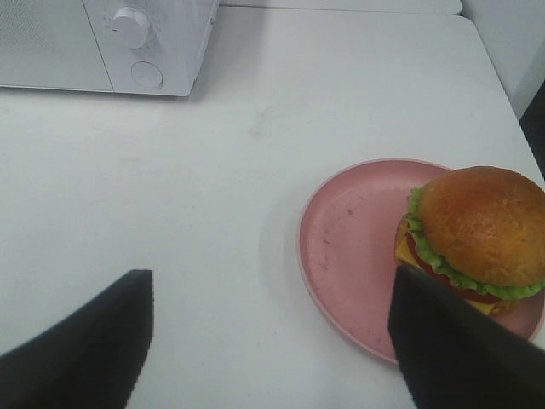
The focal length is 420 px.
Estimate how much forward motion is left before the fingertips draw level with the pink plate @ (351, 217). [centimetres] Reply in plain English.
The along-axis distance from the fingertips to the pink plate @ (351, 217) works out to 27.7 centimetres.
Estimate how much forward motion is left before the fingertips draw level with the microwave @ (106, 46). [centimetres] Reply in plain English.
The along-axis distance from the fingertips to the microwave @ (106, 46) works out to 38.4 centimetres.
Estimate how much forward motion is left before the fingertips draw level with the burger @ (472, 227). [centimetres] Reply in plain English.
The along-axis distance from the fingertips to the burger @ (472, 227) works out to 17.3 centimetres.
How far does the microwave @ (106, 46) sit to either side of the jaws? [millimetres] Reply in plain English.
Centering the tool tip on the microwave @ (106, 46) calls for a sideways translation of 169 millimetres left.
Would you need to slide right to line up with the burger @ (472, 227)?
Yes
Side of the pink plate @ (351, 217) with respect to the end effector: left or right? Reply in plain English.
Horizontally, the pink plate @ (351, 217) is offset from the gripper to the right.
